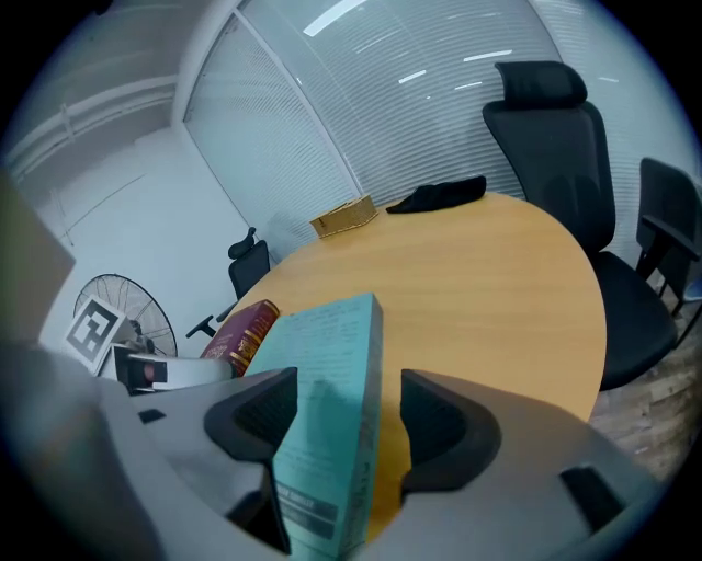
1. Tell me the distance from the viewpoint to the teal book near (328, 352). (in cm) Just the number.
15.5
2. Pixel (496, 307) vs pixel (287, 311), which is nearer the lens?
pixel (496, 307)
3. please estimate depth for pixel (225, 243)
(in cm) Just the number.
117.5
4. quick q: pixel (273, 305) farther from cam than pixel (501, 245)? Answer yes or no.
Yes.
